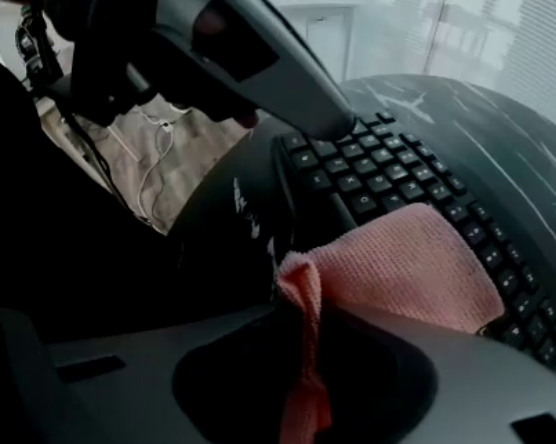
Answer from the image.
### Please compute the straight-line distance between the surface at (283, 95) and the surface at (169, 190).
Around 126.4 centimeters.

### Hey, which is nearer the camera, the cloth seen at (404, 268) or the surface at (399, 37)?
The cloth seen at (404, 268).

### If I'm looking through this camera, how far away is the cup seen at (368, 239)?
Not in this picture.

### Give the pixel coordinates of the keyboard.
(399, 173)

